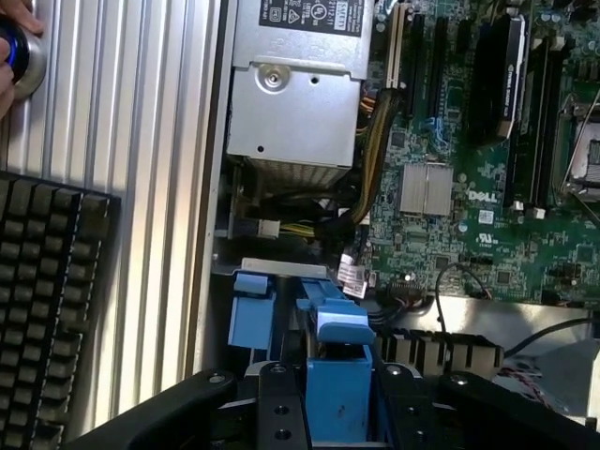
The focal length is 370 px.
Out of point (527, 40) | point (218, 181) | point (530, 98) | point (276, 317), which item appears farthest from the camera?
point (530, 98)

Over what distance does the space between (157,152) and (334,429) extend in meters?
0.308

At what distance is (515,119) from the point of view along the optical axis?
0.263 metres

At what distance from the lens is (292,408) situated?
8.9cm

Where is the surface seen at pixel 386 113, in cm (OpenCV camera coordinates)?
(5.9, -7.8, 24.9)

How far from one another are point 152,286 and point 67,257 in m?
0.076

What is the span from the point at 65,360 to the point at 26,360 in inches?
1.31

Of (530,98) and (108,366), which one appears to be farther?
(108,366)

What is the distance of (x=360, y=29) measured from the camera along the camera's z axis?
18.0 centimetres

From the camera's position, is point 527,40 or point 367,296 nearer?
point 527,40

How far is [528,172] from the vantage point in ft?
1.008

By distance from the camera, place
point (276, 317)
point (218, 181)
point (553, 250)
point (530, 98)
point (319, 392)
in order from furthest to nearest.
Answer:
point (553, 250)
point (530, 98)
point (276, 317)
point (218, 181)
point (319, 392)

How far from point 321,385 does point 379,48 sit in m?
0.301

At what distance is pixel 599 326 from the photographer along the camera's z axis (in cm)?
33.7

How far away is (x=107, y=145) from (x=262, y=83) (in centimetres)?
23.4

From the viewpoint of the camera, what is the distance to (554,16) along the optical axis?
1.072 ft

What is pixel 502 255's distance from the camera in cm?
33.5

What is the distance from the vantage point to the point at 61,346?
0.315 metres

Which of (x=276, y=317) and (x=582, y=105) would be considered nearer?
(x=276, y=317)

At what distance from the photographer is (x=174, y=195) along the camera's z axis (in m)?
0.351

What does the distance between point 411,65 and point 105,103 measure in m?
0.285

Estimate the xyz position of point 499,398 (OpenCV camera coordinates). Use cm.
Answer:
(5.1, 4.3, 9.3)

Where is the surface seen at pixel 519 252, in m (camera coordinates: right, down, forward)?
(0.202, 0.021, 0.335)
